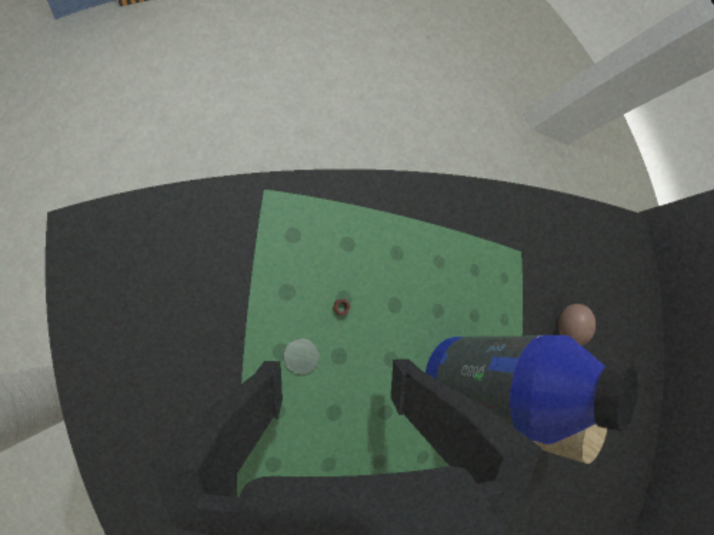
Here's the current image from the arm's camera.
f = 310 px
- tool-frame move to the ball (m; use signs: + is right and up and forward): (0.235, 0.016, 0.057)
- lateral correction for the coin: left
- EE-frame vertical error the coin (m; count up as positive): 0.007
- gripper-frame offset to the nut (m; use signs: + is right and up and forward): (0.007, 0.035, 0.036)
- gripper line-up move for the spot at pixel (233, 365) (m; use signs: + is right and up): (-0.062, 0.003)
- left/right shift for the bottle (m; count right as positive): 0.092
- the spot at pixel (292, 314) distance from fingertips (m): 0.050
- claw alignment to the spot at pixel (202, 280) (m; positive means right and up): (-0.081, 0.054)
